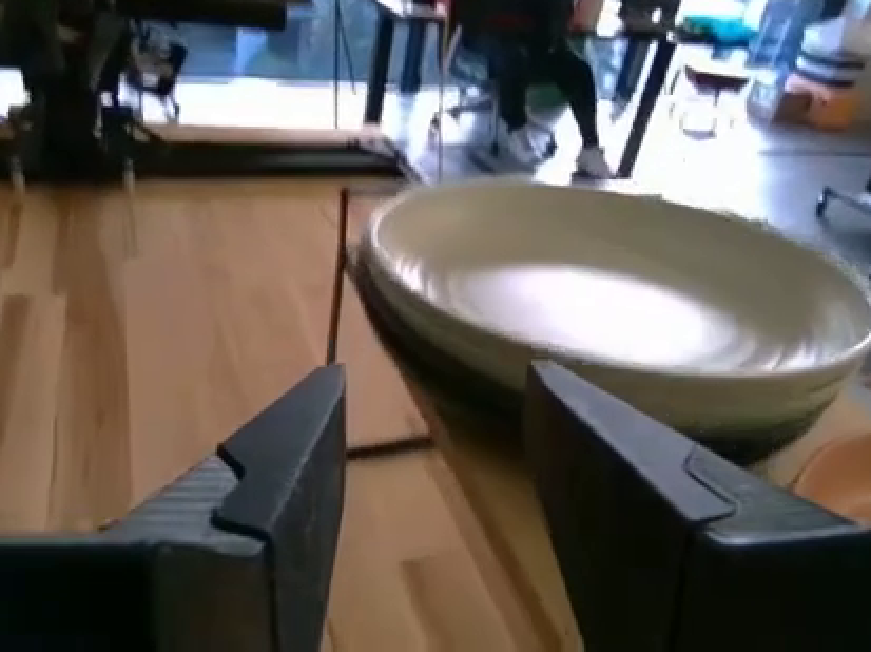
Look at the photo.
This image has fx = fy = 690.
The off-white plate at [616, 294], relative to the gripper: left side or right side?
right

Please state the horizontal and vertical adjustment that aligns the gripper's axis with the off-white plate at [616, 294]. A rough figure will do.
0.10 m to the right and 0.07 m down

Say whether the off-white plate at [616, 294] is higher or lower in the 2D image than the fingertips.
higher

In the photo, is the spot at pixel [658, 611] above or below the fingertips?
below

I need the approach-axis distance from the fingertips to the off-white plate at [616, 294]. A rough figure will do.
about 0.20 m

